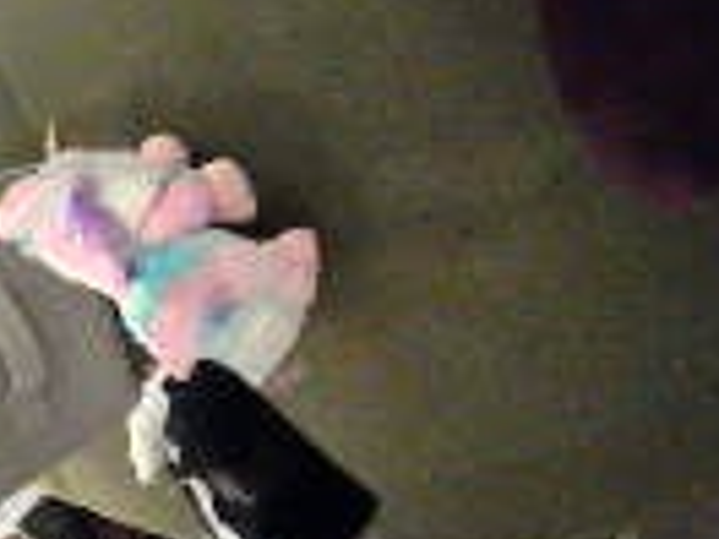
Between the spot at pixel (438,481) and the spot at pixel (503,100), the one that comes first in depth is the spot at pixel (503,100).
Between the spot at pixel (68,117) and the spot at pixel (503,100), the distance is 0.28 m.
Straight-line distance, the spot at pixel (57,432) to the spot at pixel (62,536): 1.18 m.
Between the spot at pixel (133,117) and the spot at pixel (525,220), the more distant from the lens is the spot at pixel (133,117).
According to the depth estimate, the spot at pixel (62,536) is 0.96 m from the camera.
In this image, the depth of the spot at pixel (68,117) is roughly 0.23 m.
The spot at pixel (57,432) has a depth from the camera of 0.25 m.
